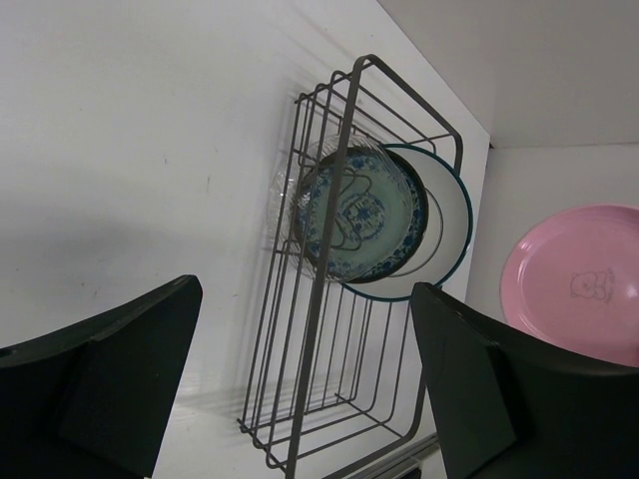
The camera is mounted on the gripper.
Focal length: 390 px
To bring the tool in line with the teal patterned plate at (354, 215), nudge it right.
